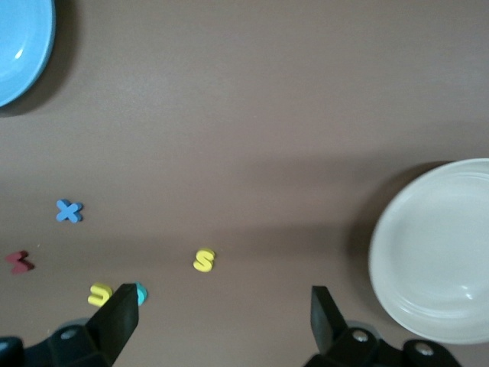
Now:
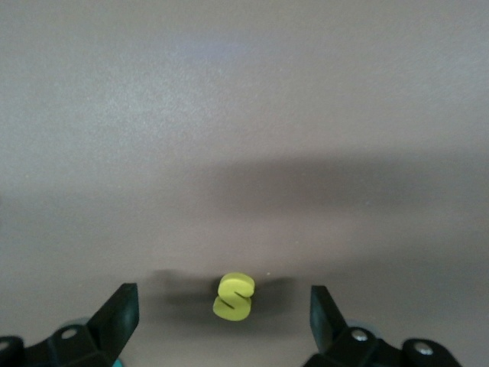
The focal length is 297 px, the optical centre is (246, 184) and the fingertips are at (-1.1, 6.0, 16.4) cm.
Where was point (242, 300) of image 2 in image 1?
[208, 262]
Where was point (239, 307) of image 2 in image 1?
[206, 265]
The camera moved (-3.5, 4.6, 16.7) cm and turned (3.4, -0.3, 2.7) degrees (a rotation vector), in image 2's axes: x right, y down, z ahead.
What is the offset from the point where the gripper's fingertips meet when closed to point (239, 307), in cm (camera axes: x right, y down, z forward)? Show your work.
Same point in image 1: (206, 265)
Lens distortion: small
With the camera's turn undone = (206, 265) rotated by (-3.4, 0.3, -2.7) degrees = (211, 286)
Parallax in x = 211 − 239 = -28 px
Pixels from centre = 211 − 246 = -35 px
Depth = (focal length × move right − pixels from centre × move ahead) ÷ parallax = (297 × (-3.5) − (-35) × 16.7) ÷ (-28) = (-1039.5 − (-584.5)) ÷ (-28) = -455 ÷ (-28) = 16.2 cm
Right of the camera = (x − centre x) × depth ÷ focal length = (239 − 246) × 16.2 ÷ 297 = -0.4 cm
Down from the camera = (y − centre y) × depth ÷ focal length = (307 − 184) × 16.2 ÷ 297 = 6.7 cm
From the fingertips = (right, down, depth) − fingertips = (-0.4, 6.7, 16.2) − (-1.1, 6.0, 16.4) = (0.7, 0.7, -0.2) cm
If I closed now, would that point be between the fingertips? yes
